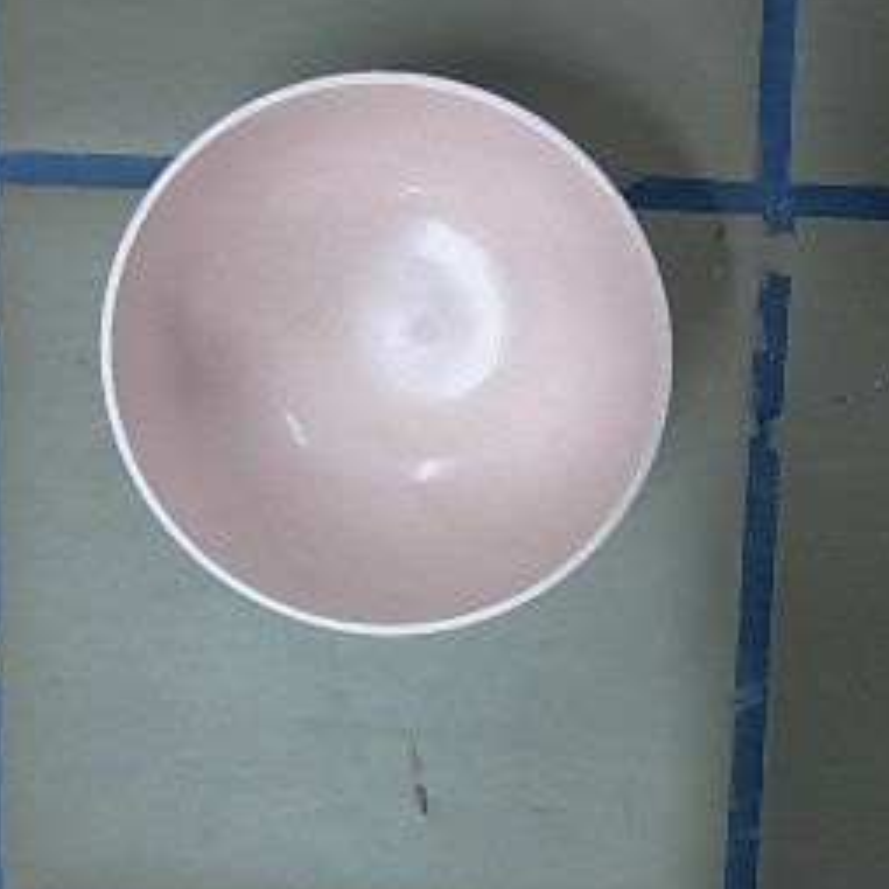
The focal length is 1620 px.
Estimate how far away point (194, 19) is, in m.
0.48
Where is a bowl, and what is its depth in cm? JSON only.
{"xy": [390, 337], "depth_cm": 48.7}
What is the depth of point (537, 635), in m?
0.51
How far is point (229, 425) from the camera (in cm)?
47.2
